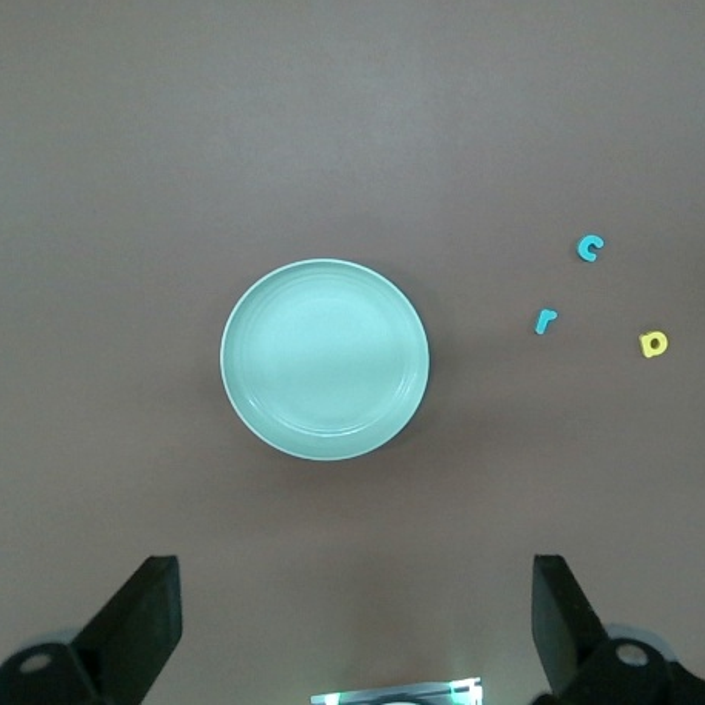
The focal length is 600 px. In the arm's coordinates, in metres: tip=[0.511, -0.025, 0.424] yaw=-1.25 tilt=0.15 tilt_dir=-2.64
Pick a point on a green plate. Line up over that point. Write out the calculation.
Green plate: at (324, 350)
Where the gripper would land: (372, 304)
Offset right in the picture ≈ -0.049 m
Offset up in the picture ≈ -0.045 m
Picture right, in the arm's axes = (cos(yaw), sin(yaw)) = (cos(-1.25), sin(-1.25)) = (0.315, -0.949)
Picture up, in the arm's axes = (-sin(yaw), cos(yaw)) = (0.949, 0.315)
Move = offset right · picture right + offset up · picture up = -0.049 · (0.315, -0.949) + (-0.045) · (0.949, 0.315) = (-0.058, 0.032) m
Goal = tip + move = (0.511, -0.025) + (-0.058, 0.032) = (0.453, 0.007) m
Distance to move = √((-0.058)² + 0.032²) = 0.066 m
Lined up to begin with (within 0.02 m)? 0.066 ≥ 0.02, so no
